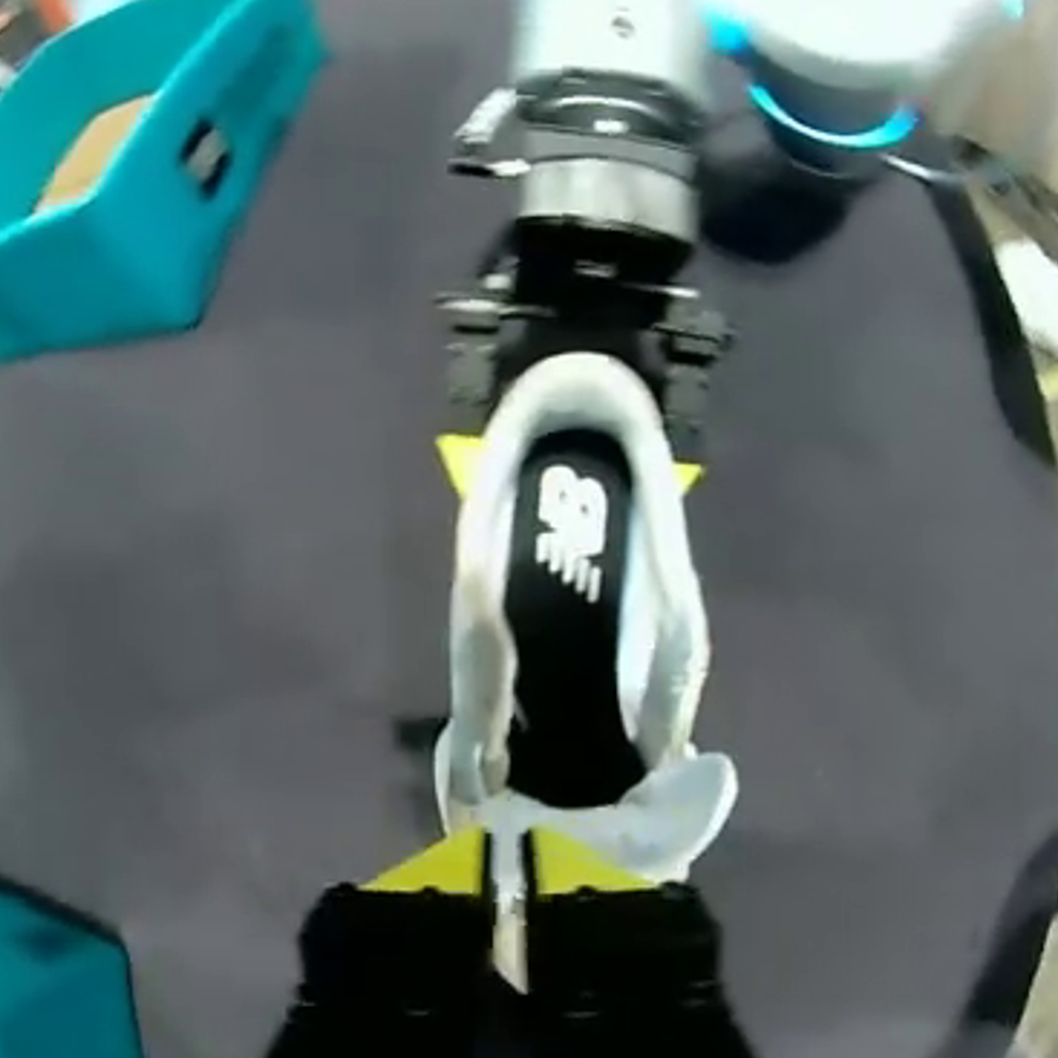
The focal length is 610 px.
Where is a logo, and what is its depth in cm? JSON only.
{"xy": [569, 508], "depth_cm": 27.9}
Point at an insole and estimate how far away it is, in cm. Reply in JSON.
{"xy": [578, 759], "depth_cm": 27.0}
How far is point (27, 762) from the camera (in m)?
0.301
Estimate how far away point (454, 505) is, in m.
0.322
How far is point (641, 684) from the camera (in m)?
0.260
